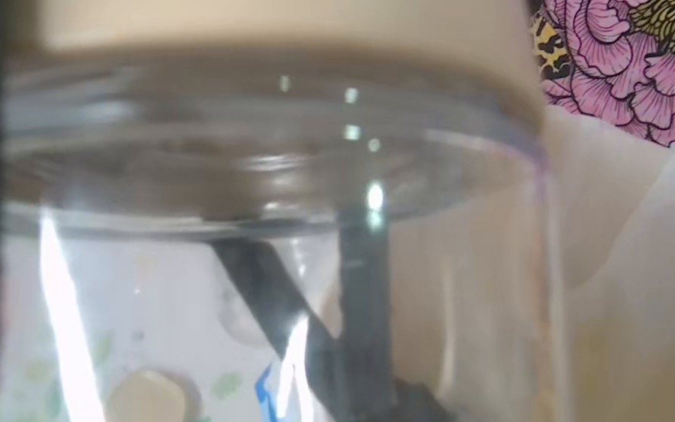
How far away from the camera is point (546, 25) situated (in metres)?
0.544

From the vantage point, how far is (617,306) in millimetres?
327

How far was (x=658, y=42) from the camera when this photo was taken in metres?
0.468

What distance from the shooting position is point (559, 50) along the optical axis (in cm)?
54.1

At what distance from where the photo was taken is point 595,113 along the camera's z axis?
53.2 cm

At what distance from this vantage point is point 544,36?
0.549 meters

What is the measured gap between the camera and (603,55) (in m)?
0.508
